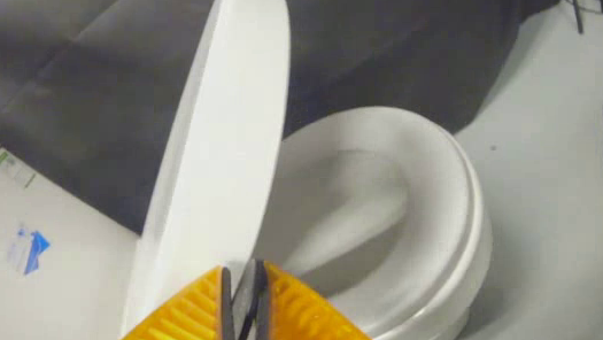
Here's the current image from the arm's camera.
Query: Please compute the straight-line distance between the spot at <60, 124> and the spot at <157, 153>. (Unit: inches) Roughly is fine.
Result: It's about 10 in.
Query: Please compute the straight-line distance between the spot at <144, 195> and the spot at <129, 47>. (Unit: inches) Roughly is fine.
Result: It's about 18 in.
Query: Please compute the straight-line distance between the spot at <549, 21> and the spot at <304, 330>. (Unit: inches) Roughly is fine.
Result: It's about 43 in.
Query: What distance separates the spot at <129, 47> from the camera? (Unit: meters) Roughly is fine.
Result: 0.63 m.
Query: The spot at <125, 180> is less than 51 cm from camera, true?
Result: no
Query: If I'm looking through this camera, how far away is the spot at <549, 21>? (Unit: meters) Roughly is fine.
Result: It's about 0.79 m away.
